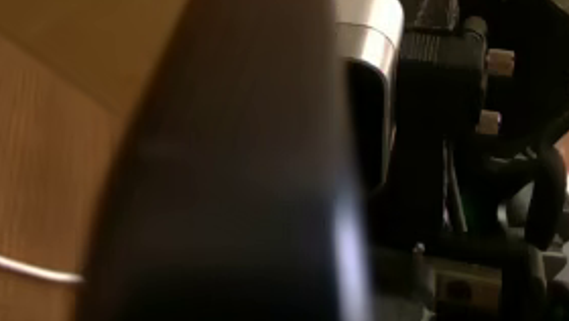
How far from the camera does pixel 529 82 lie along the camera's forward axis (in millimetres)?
210

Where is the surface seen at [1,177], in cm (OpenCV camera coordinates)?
(-29.9, 1.7, 69.1)

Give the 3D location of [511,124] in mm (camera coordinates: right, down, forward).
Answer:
(75, -12, 219)

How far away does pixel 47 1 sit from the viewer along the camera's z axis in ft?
2.77

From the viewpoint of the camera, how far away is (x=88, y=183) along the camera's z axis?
2.686ft

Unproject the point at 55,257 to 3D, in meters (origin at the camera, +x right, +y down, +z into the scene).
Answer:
(-0.238, 0.099, 0.691)

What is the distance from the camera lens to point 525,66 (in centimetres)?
20.7

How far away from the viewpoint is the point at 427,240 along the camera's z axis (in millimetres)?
177

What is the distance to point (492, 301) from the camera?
177 millimetres

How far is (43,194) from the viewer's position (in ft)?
2.40

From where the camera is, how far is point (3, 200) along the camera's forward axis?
67.6 cm

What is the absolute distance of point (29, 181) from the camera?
72.4 centimetres
